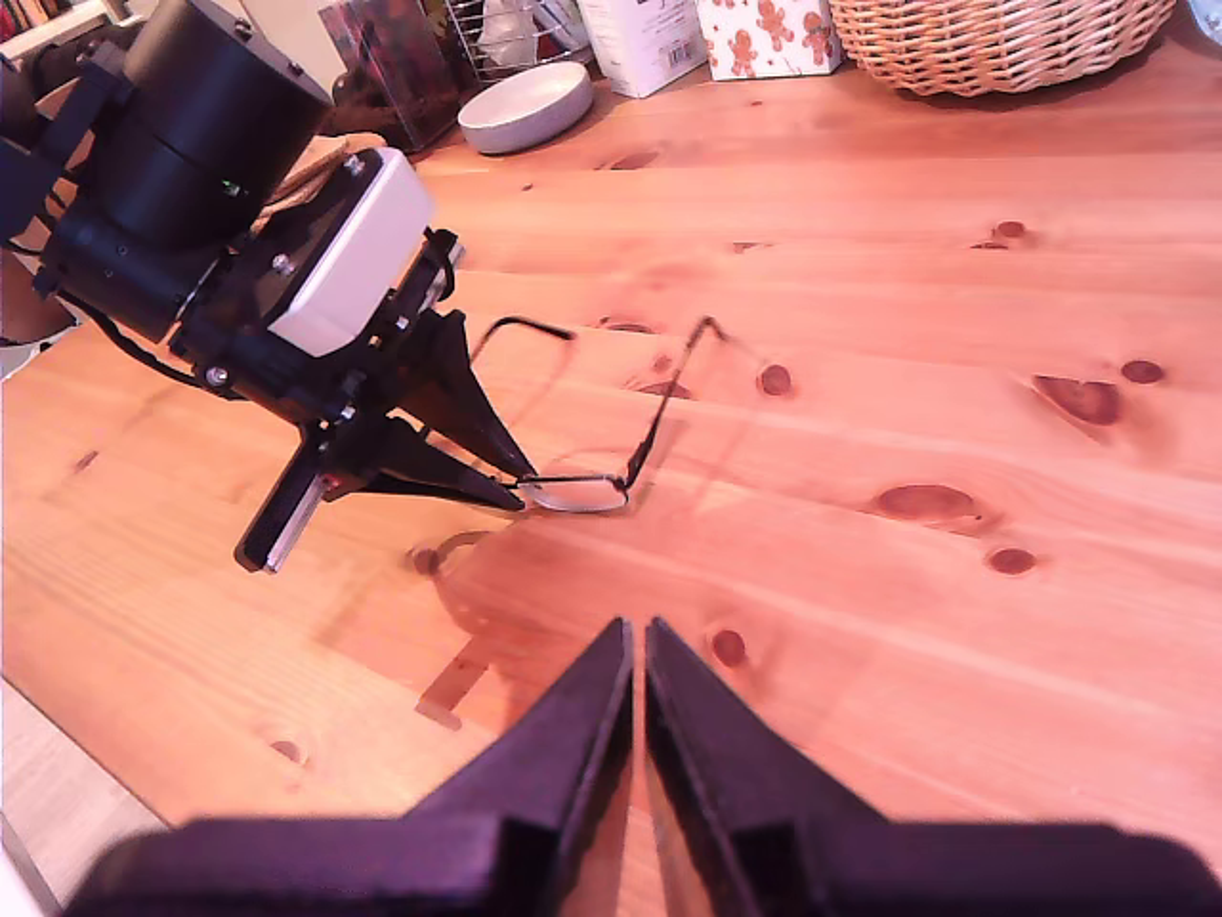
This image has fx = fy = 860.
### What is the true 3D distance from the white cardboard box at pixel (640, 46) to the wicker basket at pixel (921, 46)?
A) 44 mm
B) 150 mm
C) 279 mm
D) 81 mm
C)

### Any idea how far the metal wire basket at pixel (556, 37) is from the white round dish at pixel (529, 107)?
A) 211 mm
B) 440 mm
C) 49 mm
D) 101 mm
D)

